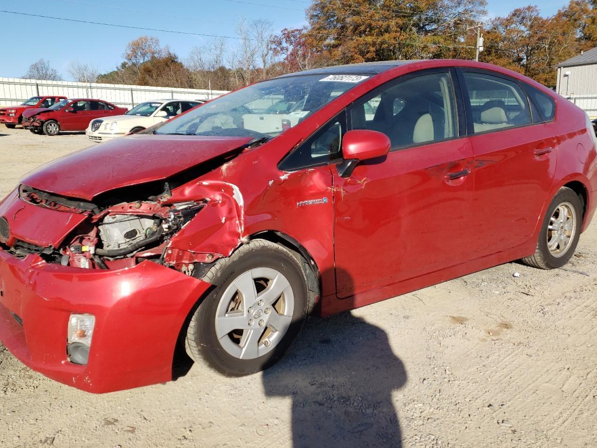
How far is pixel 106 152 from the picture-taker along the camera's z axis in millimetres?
2974

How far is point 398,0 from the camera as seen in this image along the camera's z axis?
129 ft

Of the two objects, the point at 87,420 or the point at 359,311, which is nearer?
the point at 87,420

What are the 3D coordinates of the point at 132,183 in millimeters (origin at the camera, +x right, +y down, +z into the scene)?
(-814, -199, 2462)

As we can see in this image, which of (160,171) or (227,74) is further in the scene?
(227,74)

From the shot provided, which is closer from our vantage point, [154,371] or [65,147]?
[154,371]

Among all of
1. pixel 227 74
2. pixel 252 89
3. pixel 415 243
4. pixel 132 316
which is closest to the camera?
pixel 132 316

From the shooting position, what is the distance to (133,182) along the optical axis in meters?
2.47

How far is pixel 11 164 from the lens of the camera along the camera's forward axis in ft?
38.1

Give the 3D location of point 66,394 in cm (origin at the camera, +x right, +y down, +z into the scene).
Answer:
(-122, 90, 264)

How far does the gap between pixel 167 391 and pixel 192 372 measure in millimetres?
207

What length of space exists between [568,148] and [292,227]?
2735 millimetres

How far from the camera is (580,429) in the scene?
2.41 metres

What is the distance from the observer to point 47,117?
70.7 feet

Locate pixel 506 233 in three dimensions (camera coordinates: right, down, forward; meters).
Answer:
(1.56, 0.07, 3.86)

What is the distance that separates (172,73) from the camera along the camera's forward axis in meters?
46.9

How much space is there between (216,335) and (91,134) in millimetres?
14839

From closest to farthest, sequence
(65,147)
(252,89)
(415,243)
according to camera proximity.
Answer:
(415,243) → (252,89) → (65,147)

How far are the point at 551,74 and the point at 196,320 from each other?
60.8 metres

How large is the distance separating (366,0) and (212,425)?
42445 millimetres

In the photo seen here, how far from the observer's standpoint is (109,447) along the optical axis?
2.24 metres

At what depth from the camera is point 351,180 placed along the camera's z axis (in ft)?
9.64

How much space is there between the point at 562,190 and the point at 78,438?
395cm
